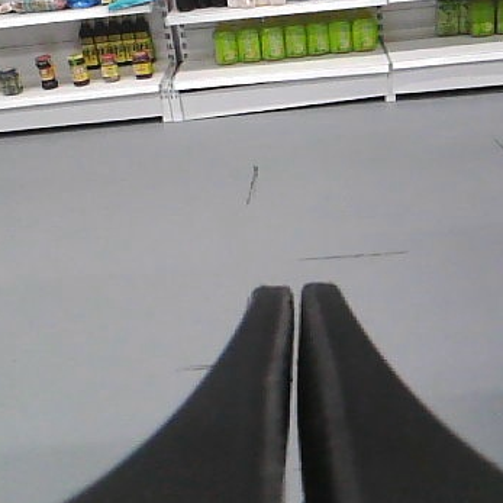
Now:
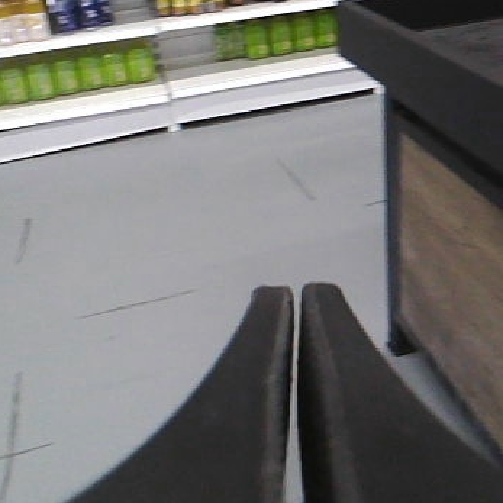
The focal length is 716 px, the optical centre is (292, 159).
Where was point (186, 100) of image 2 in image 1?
[405, 72]
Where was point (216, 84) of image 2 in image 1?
[437, 58]
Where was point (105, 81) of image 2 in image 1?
[329, 48]
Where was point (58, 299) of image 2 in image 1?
[282, 241]
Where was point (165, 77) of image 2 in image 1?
[387, 48]
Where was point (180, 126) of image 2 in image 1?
[396, 97]
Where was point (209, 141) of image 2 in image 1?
[424, 113]
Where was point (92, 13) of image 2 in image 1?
out of view
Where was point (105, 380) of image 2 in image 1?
hidden
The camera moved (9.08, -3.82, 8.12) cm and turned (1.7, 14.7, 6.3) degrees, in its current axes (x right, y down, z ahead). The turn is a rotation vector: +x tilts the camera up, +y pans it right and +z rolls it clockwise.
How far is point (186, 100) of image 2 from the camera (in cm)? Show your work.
Same point in image 1: (405, 72)
Lens distortion: small
Corrected for the turn = (405, 72) rotated by (-1.7, -14.7, -6.3) degrees = (211, 92)
Shift in x = 211 - 186 = 25 px
Pixels from centre = 211 - 292 = -81 px
Depth = (focal length * move right - pixels from centre * move ahead) / shift = (716 * 9.08 - (-81) * 8.12) / 25 = (6501.28 - (-657.72)) / 25 = 7159 / 25 = 286.4 cm
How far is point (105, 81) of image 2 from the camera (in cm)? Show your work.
Same point in image 1: (329, 48)
Lens distortion: small
Corrected for the turn = (329, 48) rotated by (-1.7, -14.7, -6.3) degrees = (132, 74)
Shift in x = 132 - 105 = 27 px
Pixels from centre = 132 - 292 = -160 px
Depth = (focal length * move right - pixels from centre * move ahead) / shift = (716 * 9.08 - (-160) * 8.12) / 27 = (6501.28 - (-1299.2)) / 27 = 7800.48 / 27 = 288.9 cm
